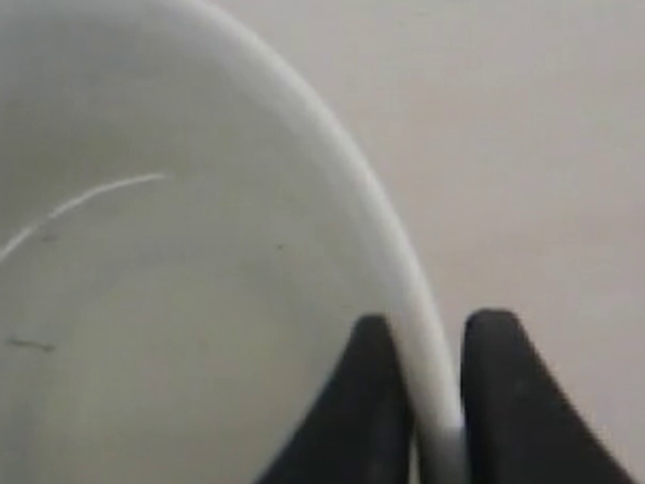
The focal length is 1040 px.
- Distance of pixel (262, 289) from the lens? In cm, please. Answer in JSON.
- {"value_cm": 16.0}
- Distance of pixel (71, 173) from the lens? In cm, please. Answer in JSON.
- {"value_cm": 16.2}
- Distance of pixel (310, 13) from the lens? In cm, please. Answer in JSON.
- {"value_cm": 21.9}
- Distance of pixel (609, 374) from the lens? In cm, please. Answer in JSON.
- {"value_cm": 18.9}
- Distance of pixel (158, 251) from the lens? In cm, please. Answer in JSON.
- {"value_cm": 16.3}
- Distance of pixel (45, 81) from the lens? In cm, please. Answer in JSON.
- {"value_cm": 14.9}
